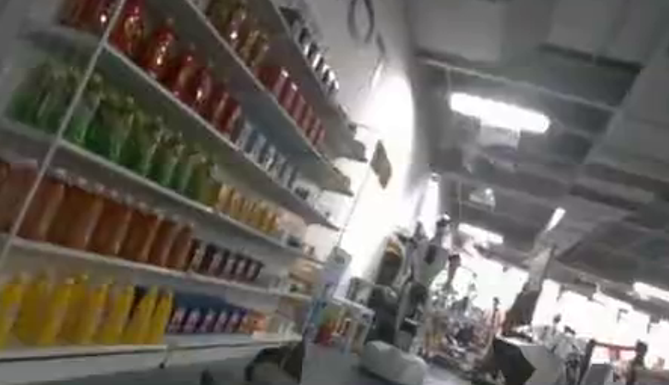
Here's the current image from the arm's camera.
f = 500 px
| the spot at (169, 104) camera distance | 1939 mm. |
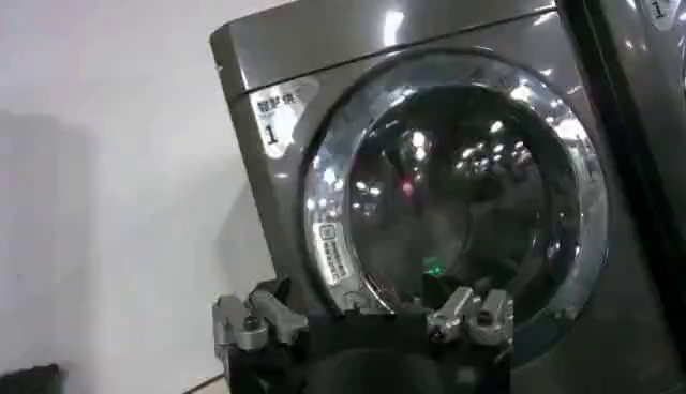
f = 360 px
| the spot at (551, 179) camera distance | 665 mm. |
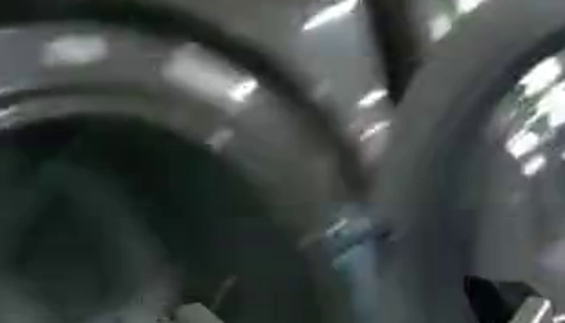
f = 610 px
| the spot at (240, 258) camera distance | 550 mm. |
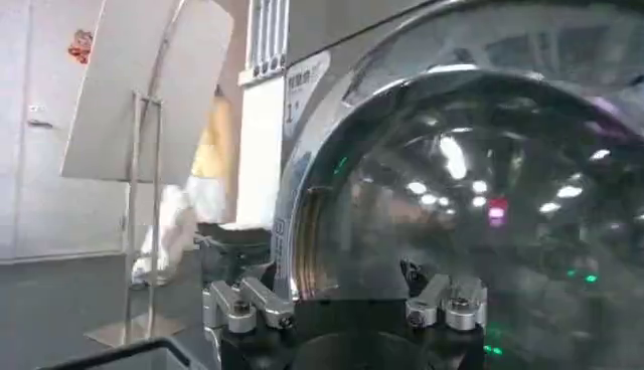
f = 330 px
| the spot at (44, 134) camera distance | 2633 mm. |
